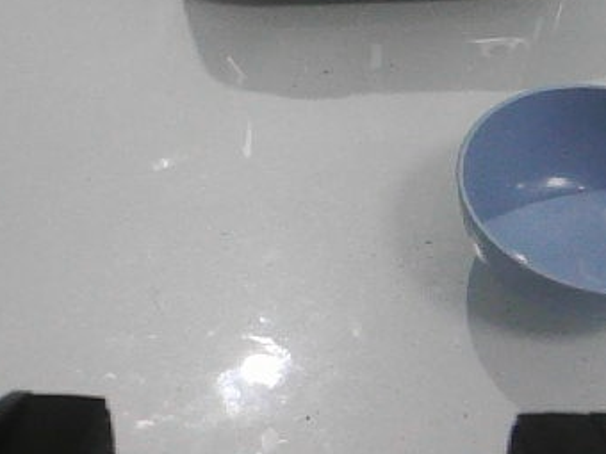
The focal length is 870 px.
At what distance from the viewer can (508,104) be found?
1.468ft

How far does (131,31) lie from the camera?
584 millimetres

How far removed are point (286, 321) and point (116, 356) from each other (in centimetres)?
8.3

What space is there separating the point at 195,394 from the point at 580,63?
322mm

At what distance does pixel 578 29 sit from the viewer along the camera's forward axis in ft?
1.878

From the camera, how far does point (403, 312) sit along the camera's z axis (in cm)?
43.3

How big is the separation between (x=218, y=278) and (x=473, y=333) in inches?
5.20

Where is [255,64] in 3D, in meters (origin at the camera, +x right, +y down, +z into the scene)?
(-0.030, -0.103, 0.559)

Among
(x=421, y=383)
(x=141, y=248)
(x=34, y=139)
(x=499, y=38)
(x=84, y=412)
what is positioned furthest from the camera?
(x=499, y=38)

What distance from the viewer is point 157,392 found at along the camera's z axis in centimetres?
40.8

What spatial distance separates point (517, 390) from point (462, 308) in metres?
0.051

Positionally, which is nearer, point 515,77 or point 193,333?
point 193,333

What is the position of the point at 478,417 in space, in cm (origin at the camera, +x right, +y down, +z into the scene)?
(8.0, 8.7, 39.4)

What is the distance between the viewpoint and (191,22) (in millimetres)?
589

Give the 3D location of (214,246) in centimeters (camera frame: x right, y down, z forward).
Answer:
(-4.7, 1.0, 46.4)

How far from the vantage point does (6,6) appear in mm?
605

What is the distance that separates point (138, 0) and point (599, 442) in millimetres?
555

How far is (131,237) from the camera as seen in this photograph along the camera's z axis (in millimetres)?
469

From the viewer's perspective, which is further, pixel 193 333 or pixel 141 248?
pixel 141 248

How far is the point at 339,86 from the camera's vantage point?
1.783ft

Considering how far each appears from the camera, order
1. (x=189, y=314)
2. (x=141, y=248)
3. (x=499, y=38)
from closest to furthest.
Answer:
(x=189, y=314), (x=141, y=248), (x=499, y=38)

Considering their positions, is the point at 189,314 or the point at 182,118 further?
the point at 182,118
